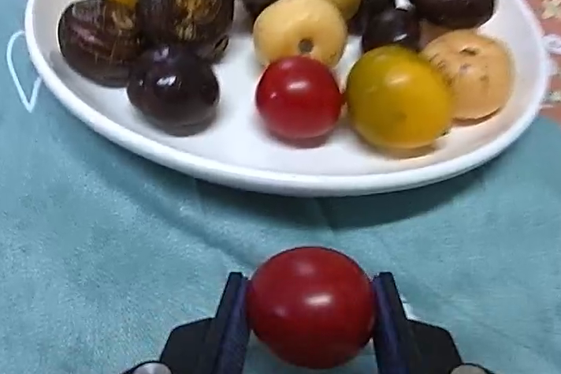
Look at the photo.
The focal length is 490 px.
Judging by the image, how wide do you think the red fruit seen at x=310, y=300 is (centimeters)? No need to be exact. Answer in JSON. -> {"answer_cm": 3}
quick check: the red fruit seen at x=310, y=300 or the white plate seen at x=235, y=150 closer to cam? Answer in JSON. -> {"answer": "red fruit"}
